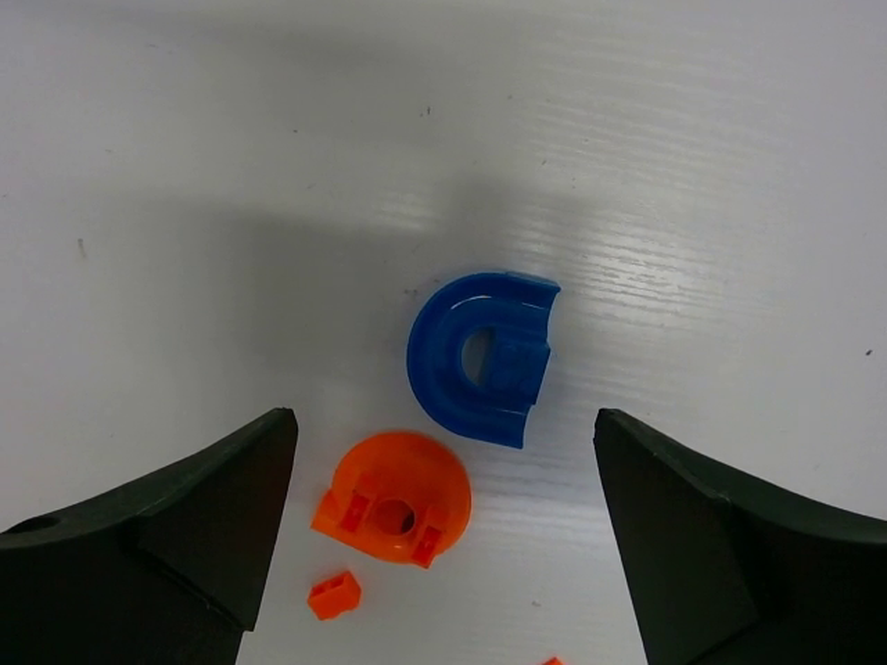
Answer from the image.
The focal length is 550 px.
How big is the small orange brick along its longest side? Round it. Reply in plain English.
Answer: Roughly 0.02 meters.
